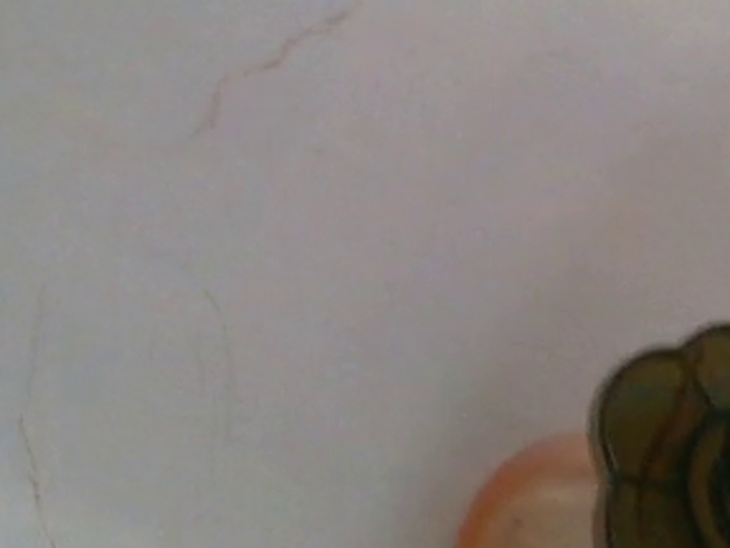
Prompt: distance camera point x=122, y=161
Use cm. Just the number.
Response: 33.5

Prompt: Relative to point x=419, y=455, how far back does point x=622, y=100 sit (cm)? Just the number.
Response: 10.3

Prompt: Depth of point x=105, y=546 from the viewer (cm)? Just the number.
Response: 27.8

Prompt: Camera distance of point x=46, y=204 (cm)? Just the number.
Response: 32.0

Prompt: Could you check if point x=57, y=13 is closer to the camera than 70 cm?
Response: Yes.

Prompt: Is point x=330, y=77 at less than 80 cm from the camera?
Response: Yes.

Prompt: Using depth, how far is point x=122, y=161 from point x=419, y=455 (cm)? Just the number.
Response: 13.7

